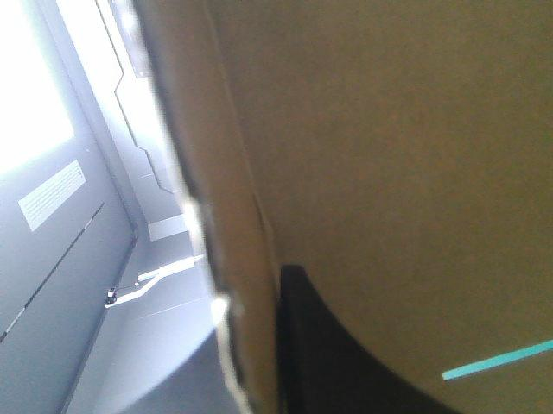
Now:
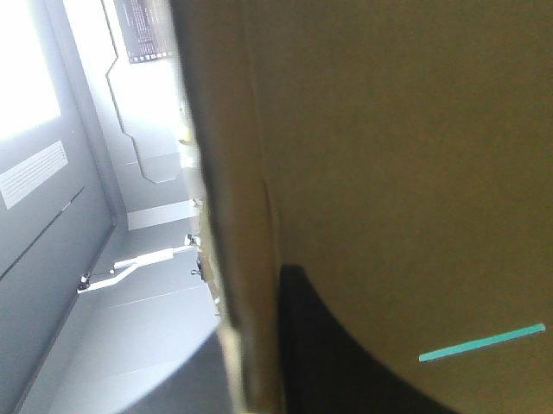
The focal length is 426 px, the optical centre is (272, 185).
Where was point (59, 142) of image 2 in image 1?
[75, 162]
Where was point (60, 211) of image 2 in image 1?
[83, 228]
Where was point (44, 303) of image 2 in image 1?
[75, 319]
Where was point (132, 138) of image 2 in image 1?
[146, 151]
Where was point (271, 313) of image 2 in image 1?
on the gripper
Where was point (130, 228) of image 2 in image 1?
[152, 239]
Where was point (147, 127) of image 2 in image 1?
[159, 138]
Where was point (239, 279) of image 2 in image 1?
moved
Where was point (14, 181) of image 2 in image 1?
[35, 204]
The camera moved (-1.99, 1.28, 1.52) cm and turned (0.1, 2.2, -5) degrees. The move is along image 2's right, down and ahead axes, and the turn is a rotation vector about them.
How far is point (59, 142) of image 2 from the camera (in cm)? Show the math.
Same point in image 1: (75, 162)
Lens distortion: small
Without the rotation = (75, 162) rotated by (-0.1, -2.2, 5) degrees = (58, 144)
Shift in y = 144 − 142 = 2 px, too small to triangulate
Depth by eye ≈ 353.2 cm
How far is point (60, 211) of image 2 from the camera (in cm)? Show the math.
Same point in image 1: (83, 228)
Lens distortion: small
Without the rotation = (83, 228) rotated by (-0.1, -2.2, 5) degrees = (60, 212)
Shift in y = 212 − 211 = 1 px, too small to triangulate
Depth by eye ≈ 353.7 cm
